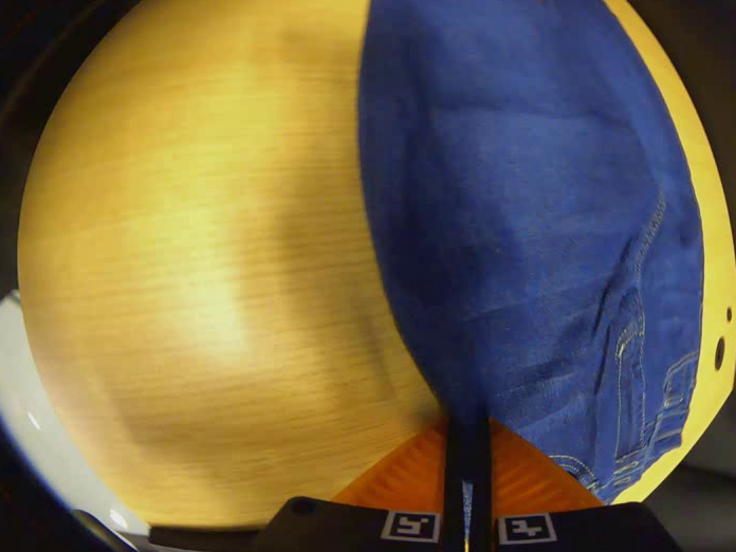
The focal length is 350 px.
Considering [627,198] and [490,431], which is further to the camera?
[627,198]

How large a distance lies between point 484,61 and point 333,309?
16.8 cm

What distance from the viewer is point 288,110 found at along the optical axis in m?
0.130

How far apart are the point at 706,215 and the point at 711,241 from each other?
41 millimetres

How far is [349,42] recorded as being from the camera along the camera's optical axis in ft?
0.451

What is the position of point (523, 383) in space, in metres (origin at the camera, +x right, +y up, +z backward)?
(0.075, -0.062, -0.147)

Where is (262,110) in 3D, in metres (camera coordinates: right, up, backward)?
(-0.051, 0.079, -0.127)

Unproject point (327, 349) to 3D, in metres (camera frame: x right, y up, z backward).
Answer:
(-0.017, -0.033, -0.133)

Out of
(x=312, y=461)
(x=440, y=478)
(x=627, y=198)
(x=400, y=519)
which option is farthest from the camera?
(x=627, y=198)

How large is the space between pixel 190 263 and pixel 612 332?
22.8cm

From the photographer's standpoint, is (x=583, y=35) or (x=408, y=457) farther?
(x=583, y=35)

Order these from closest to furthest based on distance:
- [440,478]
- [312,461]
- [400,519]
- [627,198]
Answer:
[400,519], [440,478], [312,461], [627,198]

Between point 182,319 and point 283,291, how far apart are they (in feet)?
0.145

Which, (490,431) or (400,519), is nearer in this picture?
(400,519)

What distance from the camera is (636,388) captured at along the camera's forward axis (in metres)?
0.178

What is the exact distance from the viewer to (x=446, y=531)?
0.062m

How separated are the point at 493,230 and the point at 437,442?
110 mm

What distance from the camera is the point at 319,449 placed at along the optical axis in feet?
0.422

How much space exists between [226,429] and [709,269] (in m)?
0.491

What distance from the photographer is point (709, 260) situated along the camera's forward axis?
9.93 inches

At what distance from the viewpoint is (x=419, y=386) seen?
143 millimetres

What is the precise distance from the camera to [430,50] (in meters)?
0.140

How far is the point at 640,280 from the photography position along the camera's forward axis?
7.08 inches
